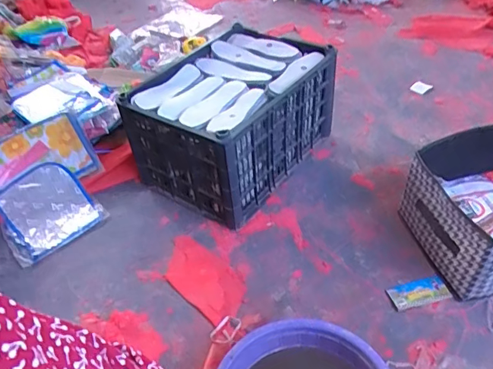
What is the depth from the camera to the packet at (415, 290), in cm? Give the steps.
Edge pixels: (391, 300), (445, 285)
Physical span parallel to the image plane ~ 11.8 cm
Apparent span = sqrt((445 - 391)**2 + (300 - 285)**2) = 56 px
Focal length ~ 450 px
Depth = focal length * physical span / apparent span = 450 * 11.8 / 56 = 94.8 cm
